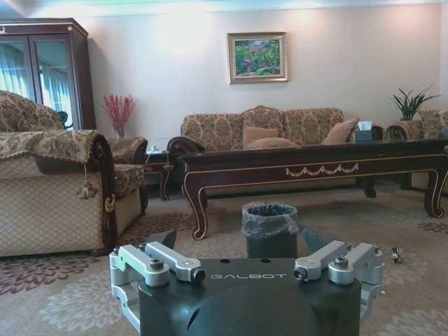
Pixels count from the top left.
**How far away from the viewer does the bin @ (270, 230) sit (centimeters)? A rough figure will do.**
The z-distance from the camera to the bin @ (270, 230) is 109 centimeters.

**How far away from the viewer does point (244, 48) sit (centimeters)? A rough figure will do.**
The z-distance from the camera to point (244, 48) is 370 centimeters.

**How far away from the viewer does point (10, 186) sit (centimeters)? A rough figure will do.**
The z-distance from the camera to point (10, 186) is 138 centimeters.

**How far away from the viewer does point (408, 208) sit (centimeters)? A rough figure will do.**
The z-distance from the camera to point (408, 208) is 204 centimeters.

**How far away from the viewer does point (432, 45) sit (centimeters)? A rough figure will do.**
The z-distance from the camera to point (432, 45) is 389 centimeters.

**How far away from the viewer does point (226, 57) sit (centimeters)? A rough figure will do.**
The z-distance from the camera to point (226, 57) is 370 centimeters.

